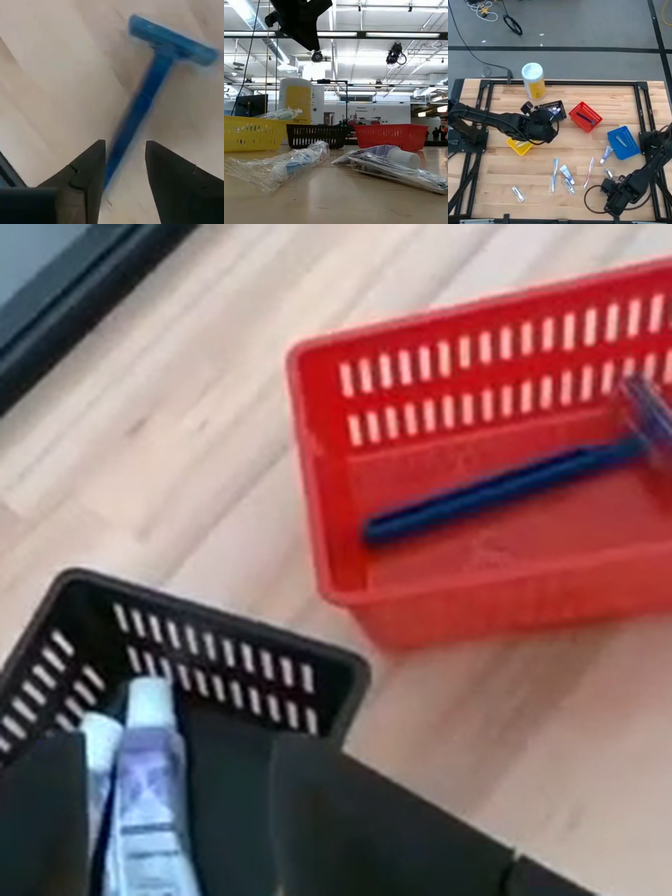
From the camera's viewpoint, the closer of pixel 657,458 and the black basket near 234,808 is the black basket near 234,808.
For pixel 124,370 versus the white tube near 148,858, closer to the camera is the white tube near 148,858.
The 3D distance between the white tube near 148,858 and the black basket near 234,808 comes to 3.6 centimetres.
